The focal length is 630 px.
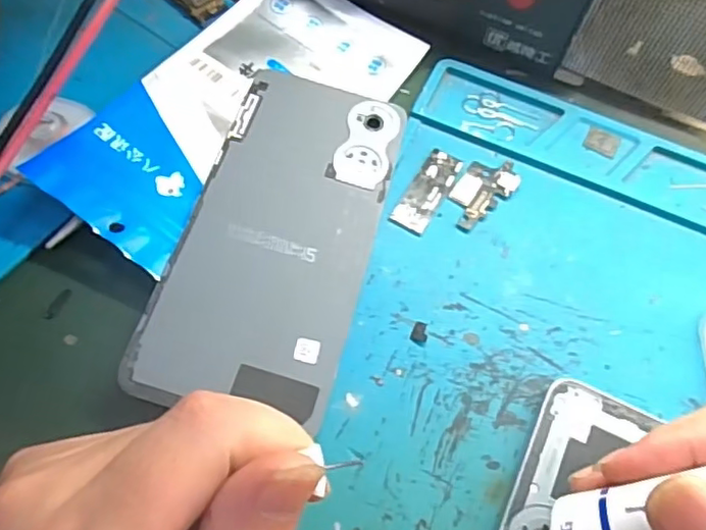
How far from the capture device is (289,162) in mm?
270

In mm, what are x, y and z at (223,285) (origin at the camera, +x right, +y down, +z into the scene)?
(-49, 8, 240)

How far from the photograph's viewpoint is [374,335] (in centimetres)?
24.2

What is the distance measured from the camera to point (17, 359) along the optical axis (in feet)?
0.757

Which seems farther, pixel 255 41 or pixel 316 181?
pixel 255 41

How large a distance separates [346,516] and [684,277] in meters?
0.169

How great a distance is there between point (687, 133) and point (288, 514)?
26.8 centimetres

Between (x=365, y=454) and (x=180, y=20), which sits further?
(x=180, y=20)

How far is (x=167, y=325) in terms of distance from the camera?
229mm

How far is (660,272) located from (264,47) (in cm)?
20.4

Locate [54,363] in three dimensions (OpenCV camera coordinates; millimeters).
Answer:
(-108, 36, 230)

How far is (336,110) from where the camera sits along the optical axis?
0.937 ft

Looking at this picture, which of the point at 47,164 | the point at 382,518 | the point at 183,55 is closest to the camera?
the point at 382,518

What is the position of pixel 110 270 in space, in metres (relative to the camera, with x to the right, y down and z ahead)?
(-0.093, 0.002, 0.242)

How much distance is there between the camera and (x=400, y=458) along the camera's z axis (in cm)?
22.2

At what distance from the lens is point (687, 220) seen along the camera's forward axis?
0.909ft

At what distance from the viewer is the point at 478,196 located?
275 mm

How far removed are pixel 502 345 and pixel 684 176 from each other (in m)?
0.127

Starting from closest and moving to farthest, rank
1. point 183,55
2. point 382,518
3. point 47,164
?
1. point 382,518
2. point 47,164
3. point 183,55

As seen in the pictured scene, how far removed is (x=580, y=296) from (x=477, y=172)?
2.72 inches

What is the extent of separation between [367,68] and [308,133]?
50 mm

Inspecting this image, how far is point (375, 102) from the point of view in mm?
290

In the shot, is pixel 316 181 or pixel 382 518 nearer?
pixel 382 518
